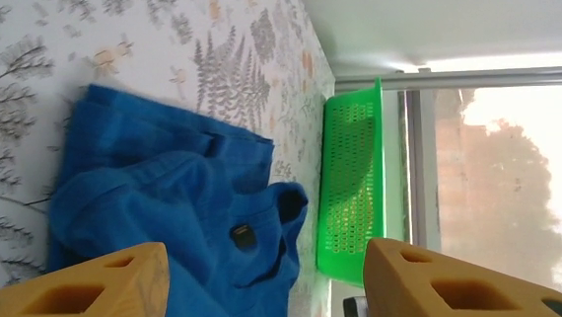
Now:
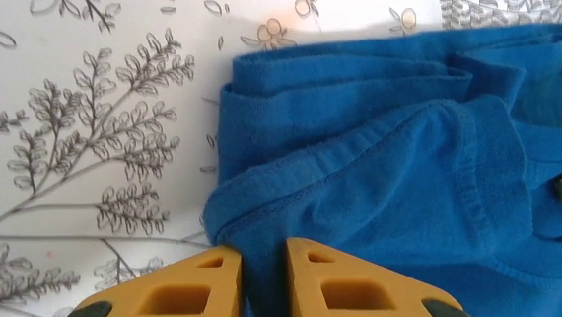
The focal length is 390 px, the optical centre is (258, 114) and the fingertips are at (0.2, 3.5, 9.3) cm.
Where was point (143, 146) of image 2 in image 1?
[10, 118]
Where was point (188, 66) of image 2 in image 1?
[50, 66]
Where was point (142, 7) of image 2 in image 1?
[25, 15]
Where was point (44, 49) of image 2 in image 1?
out of view
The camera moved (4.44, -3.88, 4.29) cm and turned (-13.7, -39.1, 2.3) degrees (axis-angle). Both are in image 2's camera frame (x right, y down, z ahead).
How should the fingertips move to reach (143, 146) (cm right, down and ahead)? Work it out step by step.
In image 1: (10, 118)
Lens distortion: small
With the camera's turn undone = (10, 118) rotated by (13.7, 39.1, -2.3) degrees = (301, 30)
Shift in x = 301 - 143 = 158 px
Pixels from centre = 301 - 258 = 43 px
Depth = (focal length * move right - pixels from centre * move ahead) / shift = (390 * 4.44 - 43 * 4.29) / 158 = (1731.6 - 184.47) / 158 = 1547.13 / 158 = 9.8 cm
Right of the camera = (x - centre x) * depth / focal length = (143 - 258) * 9.8 / 390 = -2.9 cm
Down from the camera = (y - centre y) * depth / focal length = (146 - 114) * 9.8 / 390 = 0.8 cm
Offset = (right, down, depth) - fingertips = (-2.9, 0.8, 9.8) - (0.2, 3.5, 9.3) = (-3.1, -2.7, 0.5) cm
Between the fingers? no
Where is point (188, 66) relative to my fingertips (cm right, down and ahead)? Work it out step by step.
In image 1: (50, 66)
Lens distortion: small
With the camera's turn undone = (50, 66) rotated by (13.7, 39.1, -2.3) degrees = (328, -23)
Shift in x = 328 - 188 = 140 px
Pixels from centre = 328 - 258 = 70 px
Depth = (focal length * move right - pixels from centre * move ahead) / shift = (390 * 4.44 - 70 * 4.29) / 140 = (1731.6 - 300.3) / 140 = 1431.3 / 140 = 10.2 cm
Right of the camera = (x - centre x) * depth / focal length = (188 - 258) * 10.2 / 390 = -1.8 cm
Down from the camera = (y - centre y) * depth / focal length = (66 - 114) * 10.2 / 390 = -1.3 cm
Offset = (right, down, depth) - fingertips = (-1.8, -1.3, 10.2) - (0.2, 3.5, 9.3) = (-2.0, -4.8, 0.9) cm
Between the fingers? no
